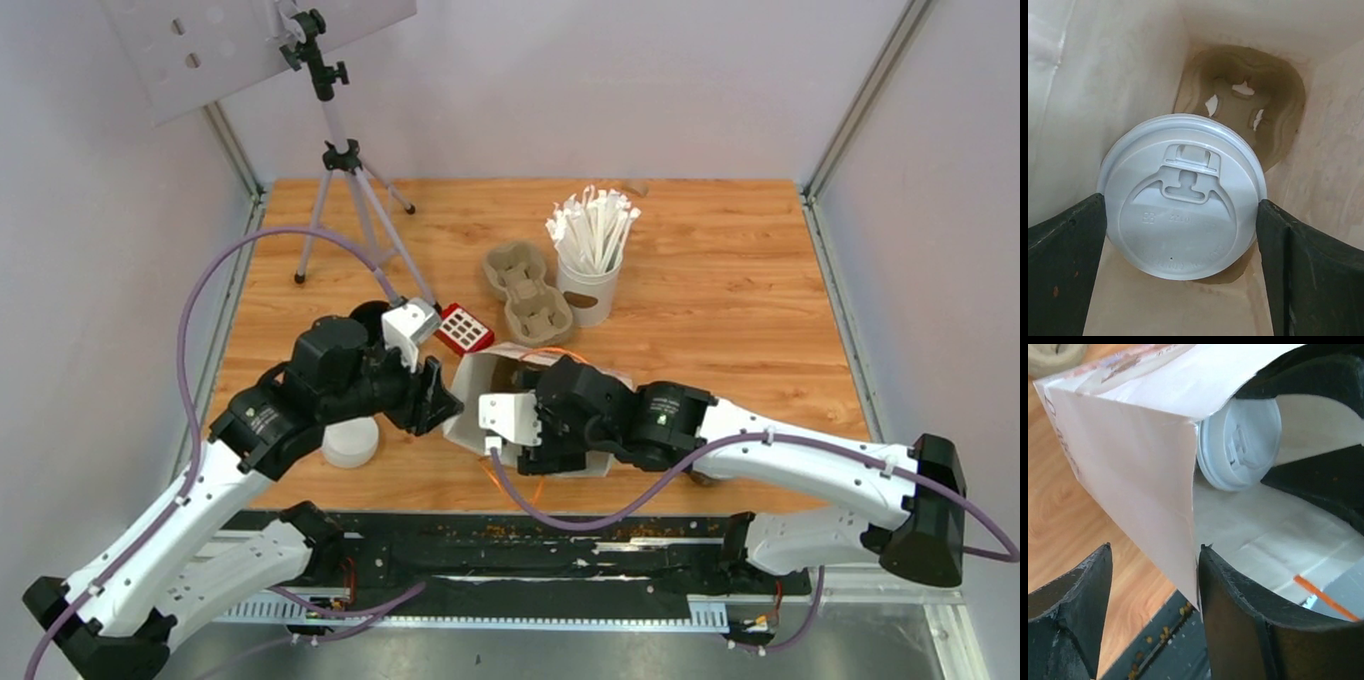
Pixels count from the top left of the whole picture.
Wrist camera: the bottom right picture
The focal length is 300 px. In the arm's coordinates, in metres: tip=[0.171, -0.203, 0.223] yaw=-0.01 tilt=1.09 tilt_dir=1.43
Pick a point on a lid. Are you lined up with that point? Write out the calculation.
Lid: at (1239, 442)
Where the gripper would land if it went straight down: (1109, 561)
Offset right in the picture: about 0.079 m
Offset up in the picture: about 0.088 m
Picture right, in the arm's axes = (cos(yaw), sin(yaw)) = (cos(-0.01), sin(-0.01)) = (1.000, -0.010)
Picture up, in the arm's axes = (-sin(yaw), cos(yaw)) = (0.010, 1.000)
Move = offset right * picture right + offset up * picture up = 0.079 * (1.000, -0.010) + 0.088 * (0.010, 1.000) = (0.080, 0.087) m
New position = tip + move = (0.171, -0.203) + (0.080, 0.087) = (0.251, -0.116) m
Distance to move = sqrt(0.080^2 + 0.087^2) = 0.118 m
Lined up (within 0.02 m)? 0.118 >= 0.02, so no
